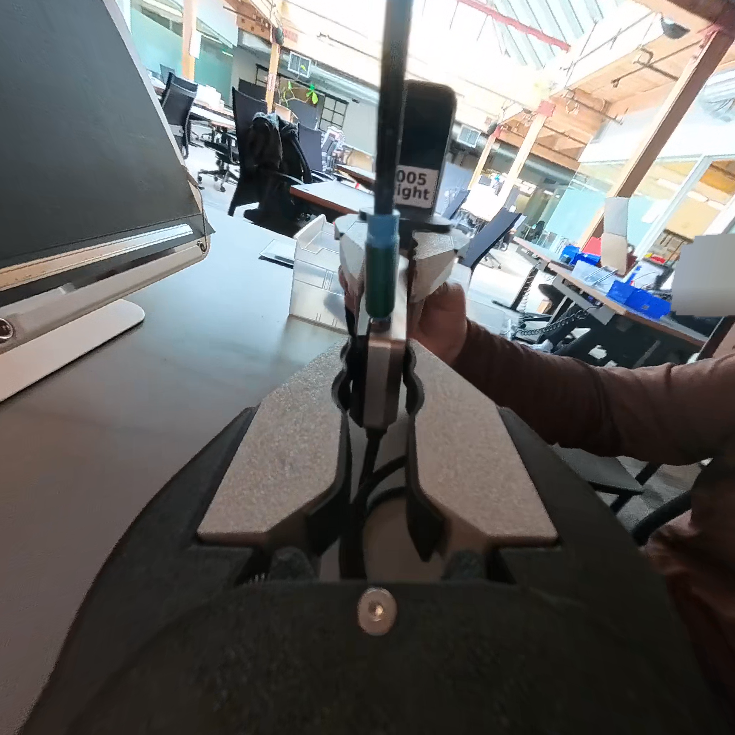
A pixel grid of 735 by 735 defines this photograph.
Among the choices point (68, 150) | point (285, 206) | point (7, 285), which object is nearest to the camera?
point (7, 285)

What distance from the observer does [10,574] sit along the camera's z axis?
6.39 inches

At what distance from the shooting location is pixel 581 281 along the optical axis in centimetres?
222.3

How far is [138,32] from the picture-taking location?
5181mm

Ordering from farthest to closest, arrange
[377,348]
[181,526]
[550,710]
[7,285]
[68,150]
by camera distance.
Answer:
[68,150]
[7,285]
[377,348]
[181,526]
[550,710]

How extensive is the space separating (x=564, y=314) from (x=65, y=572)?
10.835ft

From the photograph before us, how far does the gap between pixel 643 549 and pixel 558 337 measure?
2753 millimetres

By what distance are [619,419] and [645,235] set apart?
5.551 m

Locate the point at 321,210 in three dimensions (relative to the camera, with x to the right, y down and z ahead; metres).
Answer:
(-0.232, -0.817, 1.807)

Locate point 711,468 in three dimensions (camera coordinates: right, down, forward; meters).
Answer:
(0.379, 0.111, 0.359)

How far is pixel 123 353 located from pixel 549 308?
4.120 metres

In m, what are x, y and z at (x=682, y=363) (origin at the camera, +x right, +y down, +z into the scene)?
(2.015, -0.028, 2.099)

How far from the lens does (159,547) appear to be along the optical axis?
0.063 m

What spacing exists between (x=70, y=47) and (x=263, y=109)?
230.2 centimetres

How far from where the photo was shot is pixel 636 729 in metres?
0.038

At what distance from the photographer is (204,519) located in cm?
6.7

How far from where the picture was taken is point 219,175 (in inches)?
175.60

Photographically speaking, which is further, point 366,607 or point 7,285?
point 7,285

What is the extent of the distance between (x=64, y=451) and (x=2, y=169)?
0.507ft

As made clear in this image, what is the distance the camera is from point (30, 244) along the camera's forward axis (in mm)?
184

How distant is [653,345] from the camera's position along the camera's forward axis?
1.944 m

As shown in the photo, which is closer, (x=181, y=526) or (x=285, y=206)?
(x=181, y=526)

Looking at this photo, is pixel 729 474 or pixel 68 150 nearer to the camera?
pixel 68 150
